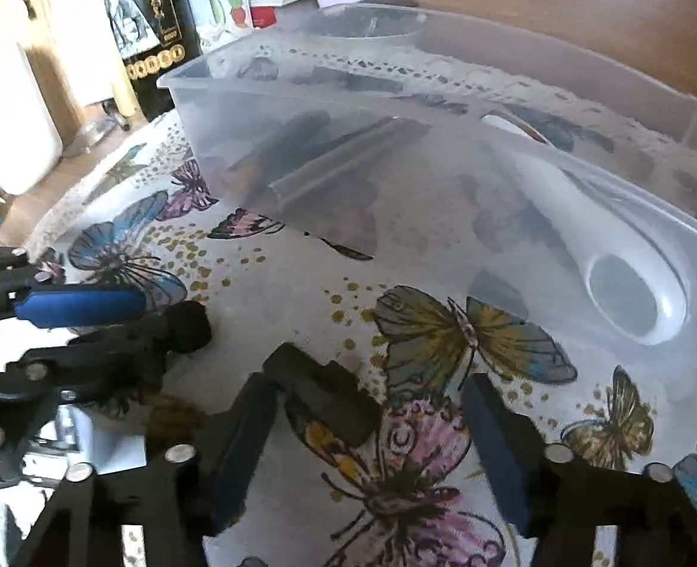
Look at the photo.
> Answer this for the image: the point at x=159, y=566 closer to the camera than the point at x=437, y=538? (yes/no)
Yes
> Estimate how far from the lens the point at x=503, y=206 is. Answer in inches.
3.8 in
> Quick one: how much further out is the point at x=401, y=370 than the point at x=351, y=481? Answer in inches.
0.8 in
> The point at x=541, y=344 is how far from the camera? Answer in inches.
4.8 in
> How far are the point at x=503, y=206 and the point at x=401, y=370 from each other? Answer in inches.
2.5 in
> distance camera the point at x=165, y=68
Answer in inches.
9.4 in
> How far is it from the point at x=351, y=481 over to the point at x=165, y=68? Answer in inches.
12.4 in
